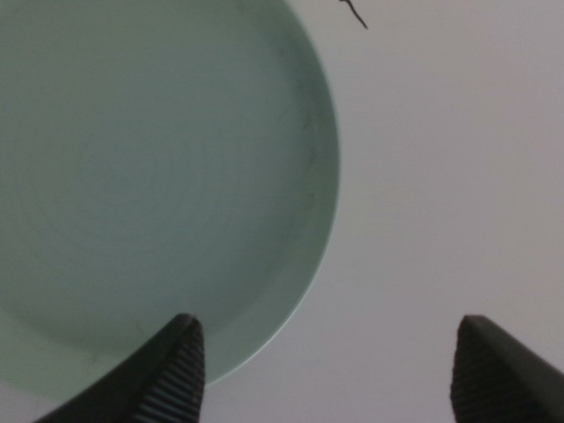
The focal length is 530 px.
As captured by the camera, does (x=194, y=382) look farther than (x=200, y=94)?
No

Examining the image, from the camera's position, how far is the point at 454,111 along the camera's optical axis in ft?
0.697

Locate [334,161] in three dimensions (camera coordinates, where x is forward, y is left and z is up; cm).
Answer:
(21.6, -2.1, 2.0)

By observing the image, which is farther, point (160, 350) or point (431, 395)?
point (431, 395)

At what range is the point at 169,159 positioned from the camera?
22.6 cm

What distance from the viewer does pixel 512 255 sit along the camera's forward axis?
0.212 metres

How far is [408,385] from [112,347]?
0.128 metres

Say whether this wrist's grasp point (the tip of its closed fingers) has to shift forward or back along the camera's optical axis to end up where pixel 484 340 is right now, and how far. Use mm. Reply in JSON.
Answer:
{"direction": "back", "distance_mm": 17}

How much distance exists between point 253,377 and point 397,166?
109mm

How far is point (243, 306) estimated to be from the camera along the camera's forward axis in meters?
0.227

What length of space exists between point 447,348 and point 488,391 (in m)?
0.126

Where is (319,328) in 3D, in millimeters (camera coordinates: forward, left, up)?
(225, -16, -50)

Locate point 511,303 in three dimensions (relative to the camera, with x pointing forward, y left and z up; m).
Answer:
(0.213, -0.093, -0.037)

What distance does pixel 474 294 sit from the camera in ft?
0.706

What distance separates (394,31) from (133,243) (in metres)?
0.140

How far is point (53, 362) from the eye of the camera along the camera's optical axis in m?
0.241

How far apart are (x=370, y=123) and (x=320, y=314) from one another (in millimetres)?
82

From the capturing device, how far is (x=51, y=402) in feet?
0.792

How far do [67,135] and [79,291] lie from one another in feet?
0.222

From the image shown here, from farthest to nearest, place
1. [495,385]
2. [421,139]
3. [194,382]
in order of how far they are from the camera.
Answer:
1. [421,139]
2. [194,382]
3. [495,385]

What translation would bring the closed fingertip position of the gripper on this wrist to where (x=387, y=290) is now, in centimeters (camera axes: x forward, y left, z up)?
(10.2, -3.3, -0.2)

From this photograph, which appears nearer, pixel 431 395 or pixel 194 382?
pixel 194 382

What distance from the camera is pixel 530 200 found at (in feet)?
0.689

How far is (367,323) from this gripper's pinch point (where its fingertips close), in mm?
108

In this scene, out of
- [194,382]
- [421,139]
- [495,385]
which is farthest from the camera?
[421,139]

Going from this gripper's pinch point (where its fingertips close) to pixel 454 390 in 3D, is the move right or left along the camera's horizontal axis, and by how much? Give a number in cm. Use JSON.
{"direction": "right", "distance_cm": 2.7}

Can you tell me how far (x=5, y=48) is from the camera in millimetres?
234
